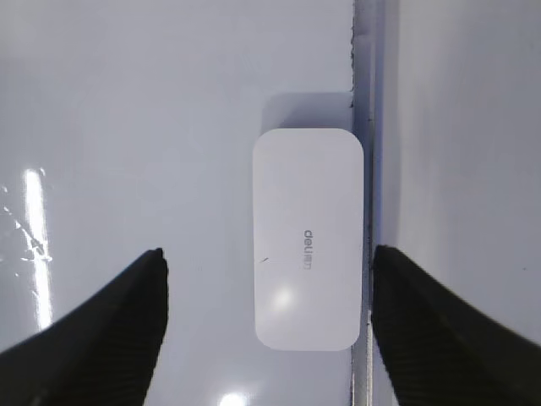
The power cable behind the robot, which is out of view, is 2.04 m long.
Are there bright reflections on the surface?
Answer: Yes, there are
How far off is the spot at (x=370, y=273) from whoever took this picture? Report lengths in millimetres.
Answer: ~261 millimeters.
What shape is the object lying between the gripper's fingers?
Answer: A rectangle with rounded corners
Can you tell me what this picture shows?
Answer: A white object with small grey lettering lies on a shiny pale grey surface beside a raised edge, with two dark gripper fingers reaching in from below.
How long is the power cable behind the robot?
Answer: 2.04 m
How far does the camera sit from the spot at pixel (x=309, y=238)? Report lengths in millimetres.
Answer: ~230 millimeters.
